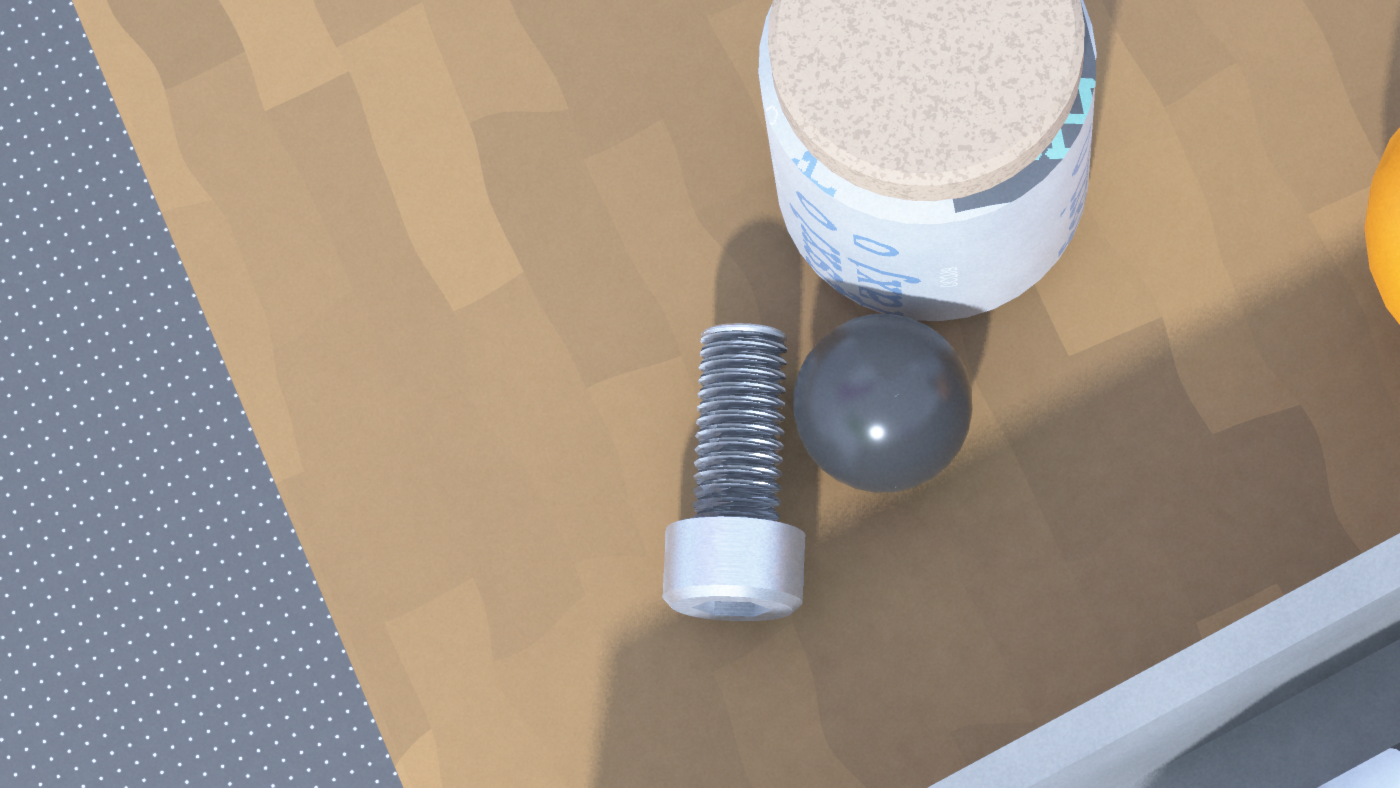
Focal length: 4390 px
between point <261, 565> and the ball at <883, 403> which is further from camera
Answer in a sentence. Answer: Ranking point <261, 565> and the ball at <883, 403> by depth, the farther comes out as point <261, 565>.
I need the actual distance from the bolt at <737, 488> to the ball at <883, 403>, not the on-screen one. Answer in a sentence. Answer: In the real scene, the bolt at <737, 488> and the ball at <883, 403> are separated by 1.5 inches, point to point.
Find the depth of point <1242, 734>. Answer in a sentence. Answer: From the lens, point <1242, 734> is about 38.1 inches away.
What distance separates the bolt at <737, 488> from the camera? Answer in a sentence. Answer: The bolt at <737, 488> sits 38.1 inches from the camera.
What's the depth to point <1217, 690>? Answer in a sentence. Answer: Seen from the camera, point <1217, 690> lies at a depth of 35.6 inches.
